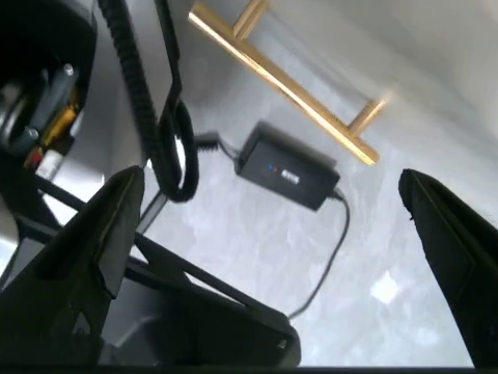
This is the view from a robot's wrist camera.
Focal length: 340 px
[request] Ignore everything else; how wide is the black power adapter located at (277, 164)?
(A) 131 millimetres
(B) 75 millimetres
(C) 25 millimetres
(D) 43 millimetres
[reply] (A)
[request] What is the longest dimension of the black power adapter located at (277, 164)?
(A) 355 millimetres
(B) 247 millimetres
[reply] (B)
